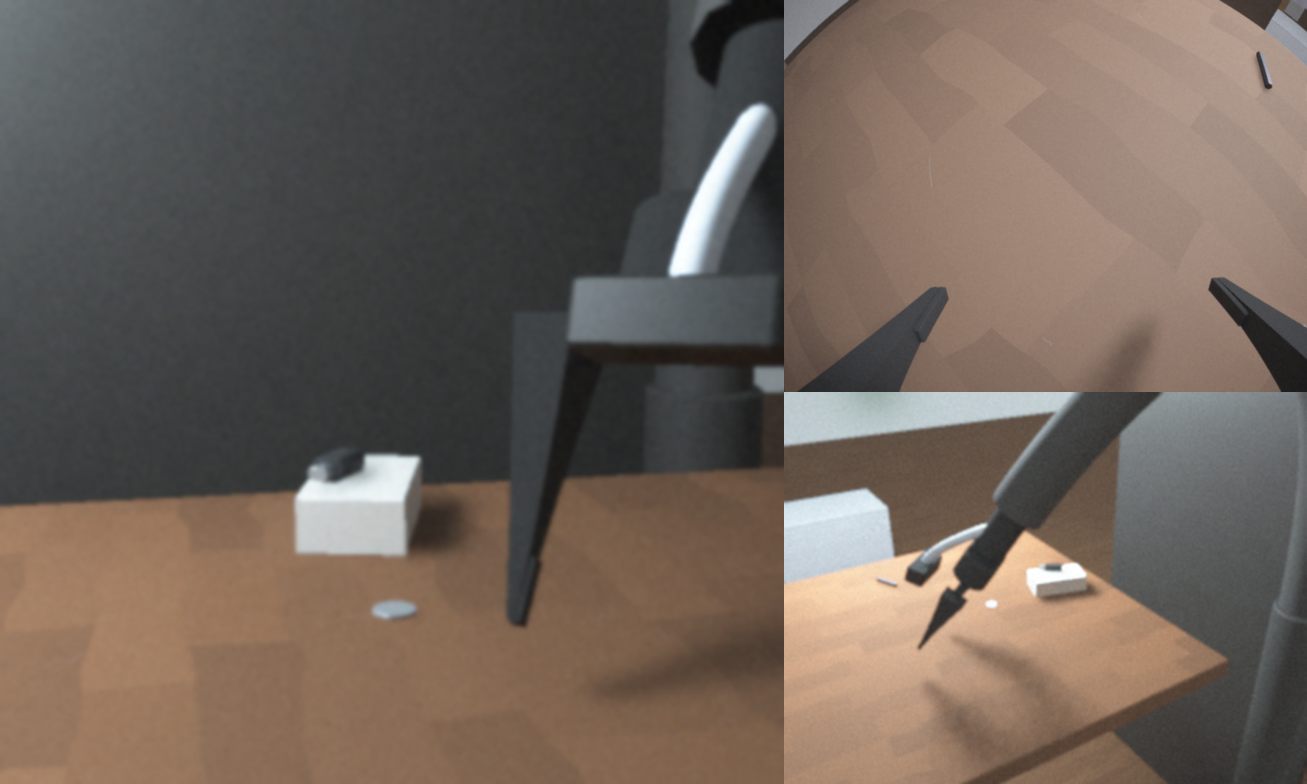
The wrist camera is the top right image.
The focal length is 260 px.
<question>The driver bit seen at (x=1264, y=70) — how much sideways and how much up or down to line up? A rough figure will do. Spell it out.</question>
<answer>seventeen centimetres to the right, twelve centimetres up</answer>
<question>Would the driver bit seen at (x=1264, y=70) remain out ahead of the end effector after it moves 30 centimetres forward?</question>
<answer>no</answer>
